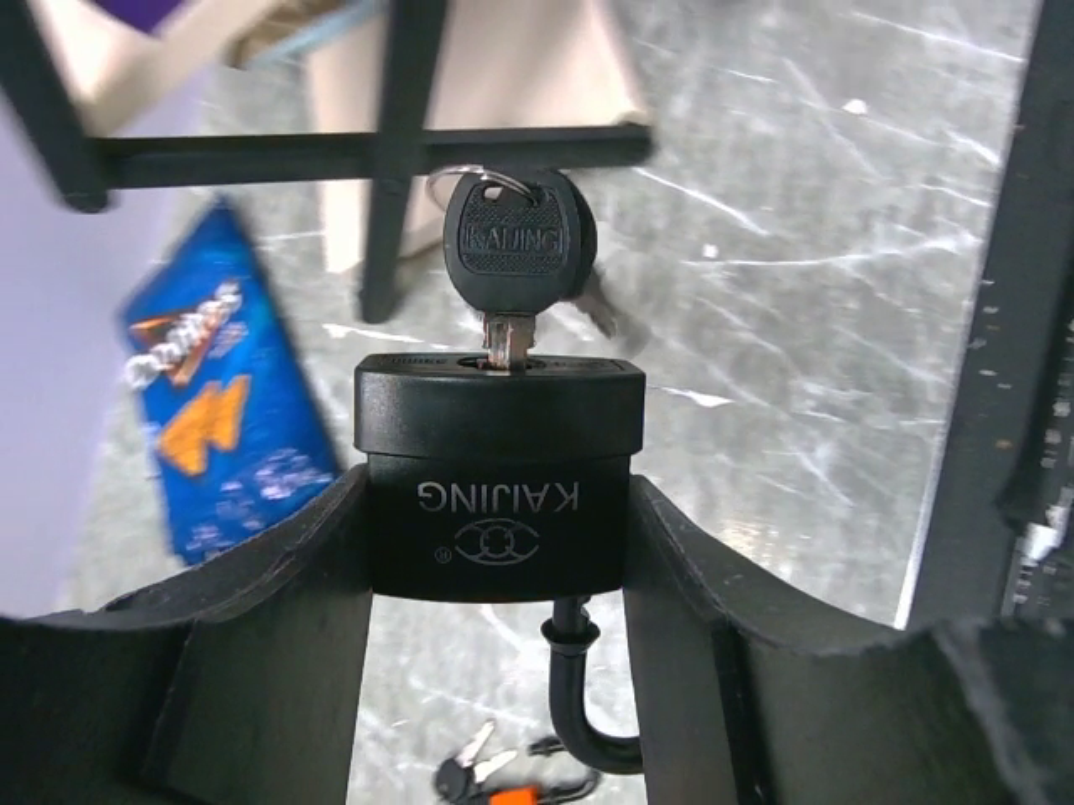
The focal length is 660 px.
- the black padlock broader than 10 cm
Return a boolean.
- False
